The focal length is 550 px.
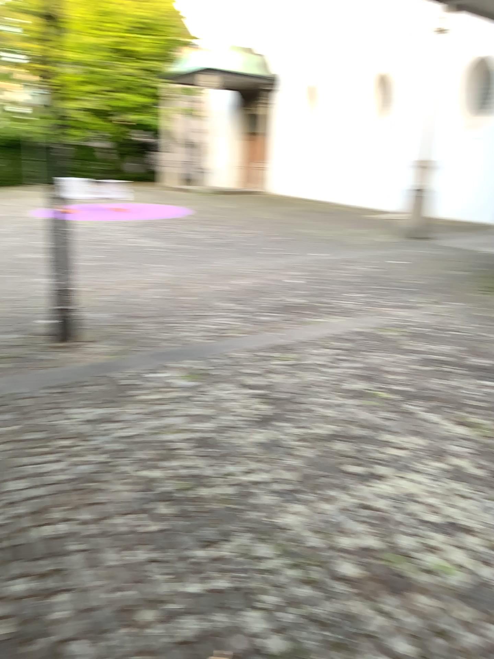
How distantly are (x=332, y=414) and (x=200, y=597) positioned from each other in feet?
5.41

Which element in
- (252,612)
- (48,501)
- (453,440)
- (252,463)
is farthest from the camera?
(453,440)

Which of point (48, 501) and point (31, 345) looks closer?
point (48, 501)

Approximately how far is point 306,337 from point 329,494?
92.4 inches

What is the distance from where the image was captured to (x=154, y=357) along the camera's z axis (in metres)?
4.27

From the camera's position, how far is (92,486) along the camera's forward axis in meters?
2.56

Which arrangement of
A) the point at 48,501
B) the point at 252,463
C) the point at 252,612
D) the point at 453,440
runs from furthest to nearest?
the point at 453,440
the point at 252,463
the point at 48,501
the point at 252,612

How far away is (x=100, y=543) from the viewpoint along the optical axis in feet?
7.13

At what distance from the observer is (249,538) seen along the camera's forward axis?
2.21 m

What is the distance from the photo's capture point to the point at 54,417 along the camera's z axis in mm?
3252

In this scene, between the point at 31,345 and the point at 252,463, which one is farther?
the point at 31,345

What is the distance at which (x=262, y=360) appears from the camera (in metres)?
4.24

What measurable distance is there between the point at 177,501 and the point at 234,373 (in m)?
1.61

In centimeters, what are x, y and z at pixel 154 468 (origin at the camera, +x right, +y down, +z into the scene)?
(-46, 70, 272)

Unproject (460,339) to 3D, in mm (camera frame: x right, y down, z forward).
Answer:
(1837, 106, 4738)

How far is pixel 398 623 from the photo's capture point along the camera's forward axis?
1799 mm

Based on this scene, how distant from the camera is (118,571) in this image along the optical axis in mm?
2021

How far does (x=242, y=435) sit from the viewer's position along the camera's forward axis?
10.1ft

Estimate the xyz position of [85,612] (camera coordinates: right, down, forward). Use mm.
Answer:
(-545, 951, 1830)

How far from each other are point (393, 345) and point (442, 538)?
2.51 m

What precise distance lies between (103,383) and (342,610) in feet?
7.85

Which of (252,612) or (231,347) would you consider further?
(231,347)

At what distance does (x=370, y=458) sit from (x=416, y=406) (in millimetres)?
773
